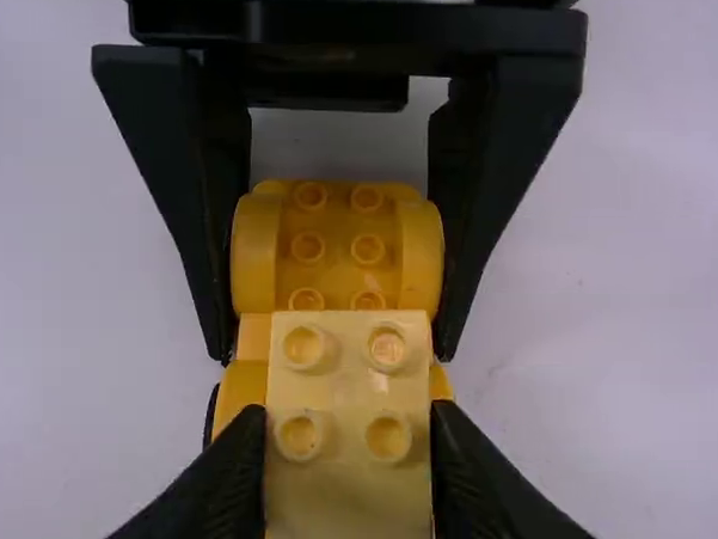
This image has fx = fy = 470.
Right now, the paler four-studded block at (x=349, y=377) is 1.2 cm from the gripper tips.
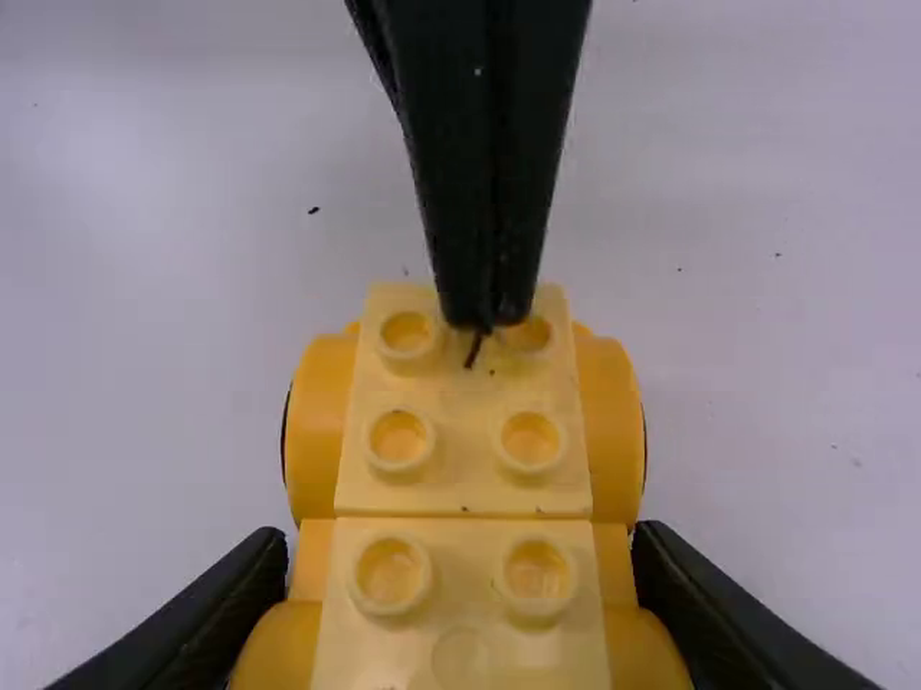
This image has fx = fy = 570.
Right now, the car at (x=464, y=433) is 3.4 cm from the gripper tips.
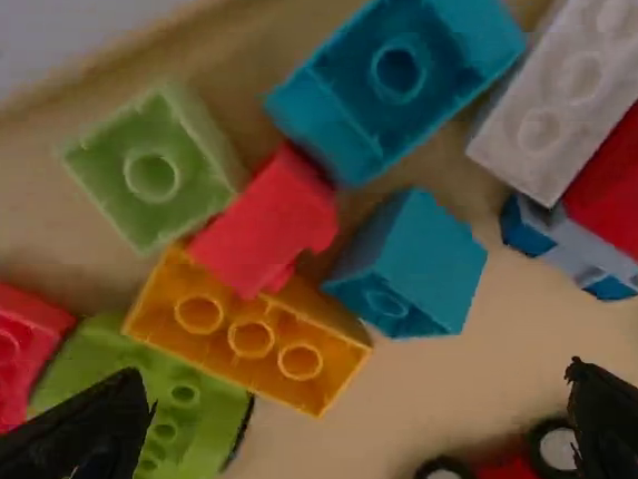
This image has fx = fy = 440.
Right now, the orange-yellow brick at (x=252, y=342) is 4.5 cm from the gripper tips.
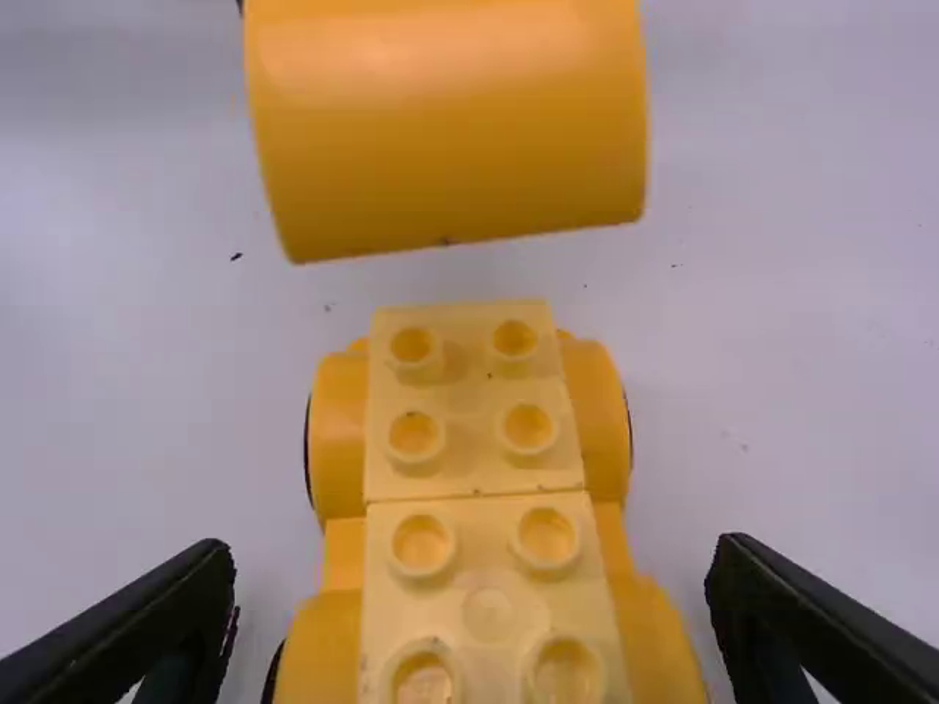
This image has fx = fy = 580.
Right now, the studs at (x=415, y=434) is 2.6 cm from the gripper tips.
